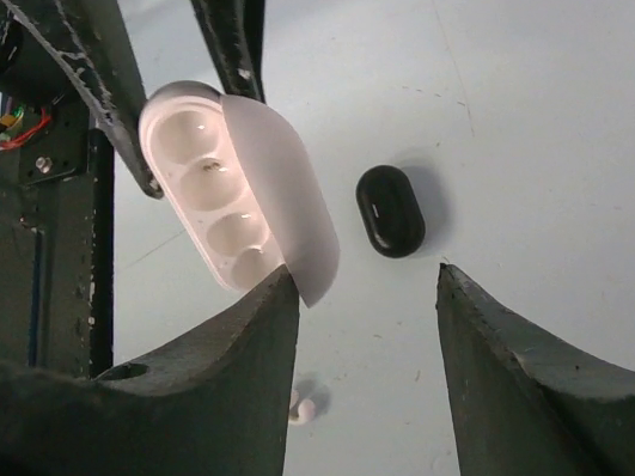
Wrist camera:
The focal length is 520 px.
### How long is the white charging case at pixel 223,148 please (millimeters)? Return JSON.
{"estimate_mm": 67}

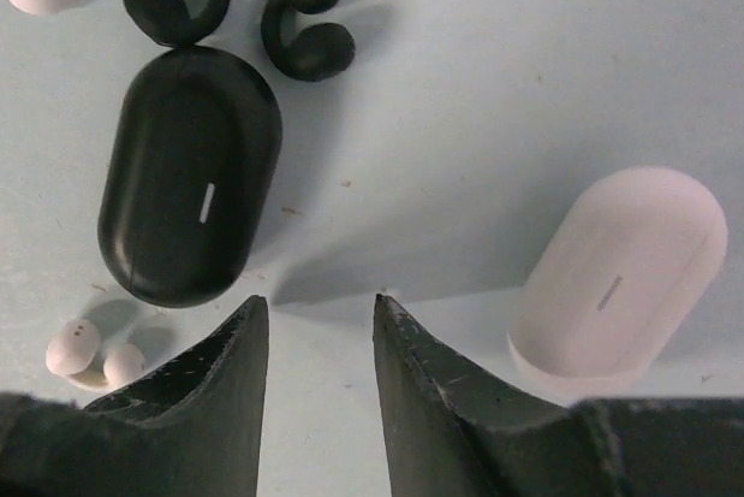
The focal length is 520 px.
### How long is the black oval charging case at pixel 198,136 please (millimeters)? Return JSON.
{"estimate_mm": 65}

